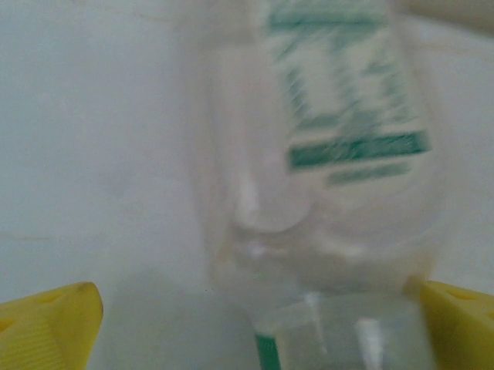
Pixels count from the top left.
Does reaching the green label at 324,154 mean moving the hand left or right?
Confirmed: right.

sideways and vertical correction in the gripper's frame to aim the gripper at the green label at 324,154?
Move 0.028 meters to the right and 0.031 meters up.

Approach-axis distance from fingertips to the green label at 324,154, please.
Still 0.042 meters.

